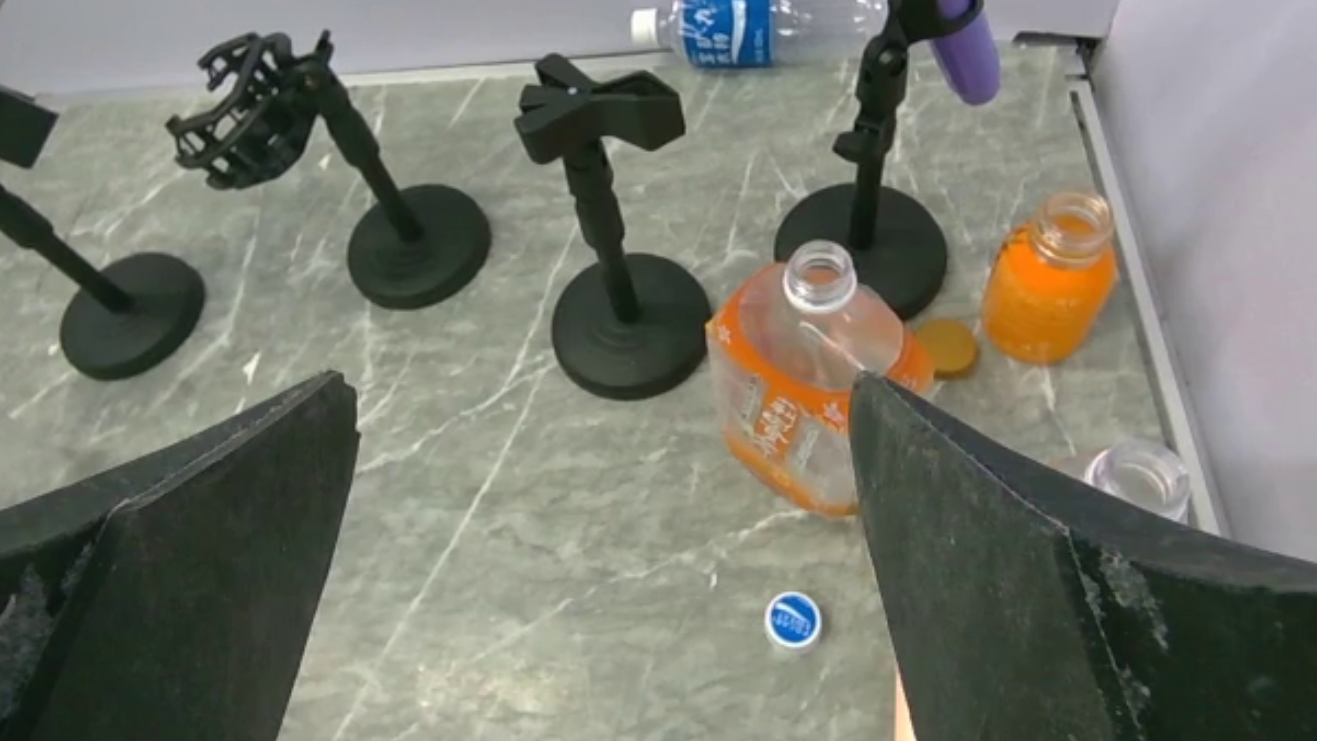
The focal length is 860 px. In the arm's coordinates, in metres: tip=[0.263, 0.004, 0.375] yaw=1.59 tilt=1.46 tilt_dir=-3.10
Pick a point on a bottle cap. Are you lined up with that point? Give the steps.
Bottle cap: at (794, 614)
Going straight down, the gripper lands at: (749, 695)
Offset right in the picture ≈ 0.027 m
Offset up in the picture ≈ 0.037 m
Picture right, in the arm's axes = (cos(yaw), sin(yaw)) = (cos(1.59), sin(1.59)) = (-0.019, 1.000)
Picture up, in the arm's axes = (-sin(yaw), cos(yaw)) = (-1.000, -0.019)
Move = offset right · picture right + offset up · picture up = 0.027 · (-0.019, 1.000) + 0.037 · (-1.000, -0.019) = (-0.038, 0.026) m
Goal = tip + move = (0.263, 0.004) + (-0.038, 0.026) = (0.225, 0.030) m
Distance to move = √((-0.038)² + 0.026²) = 0.046 m
Lined up (within 0.02 m)? 0.046 ≥ 0.02, so no
